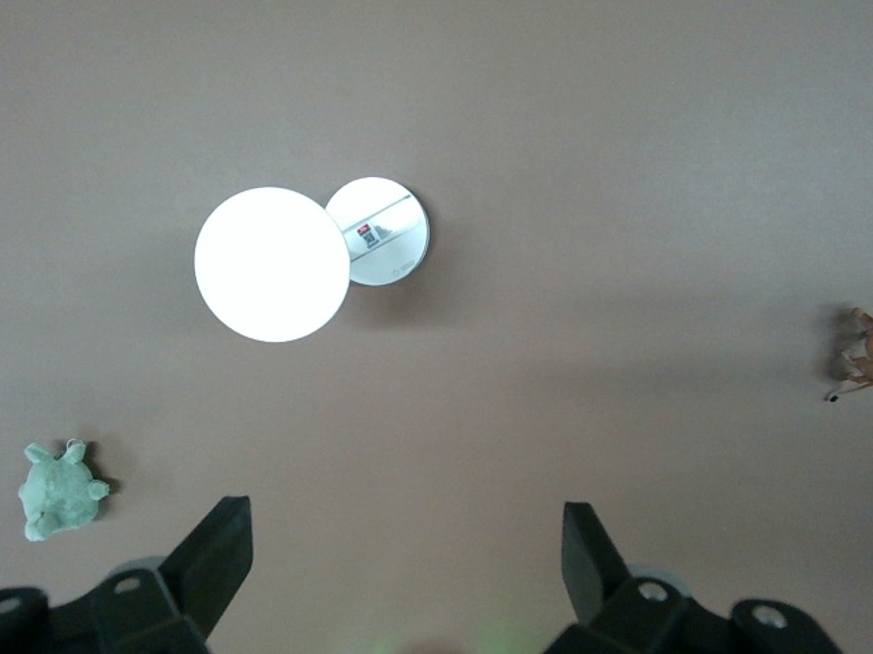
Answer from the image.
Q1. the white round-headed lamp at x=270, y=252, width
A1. 4.5 in

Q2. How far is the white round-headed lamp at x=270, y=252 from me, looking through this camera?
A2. 15.7 in

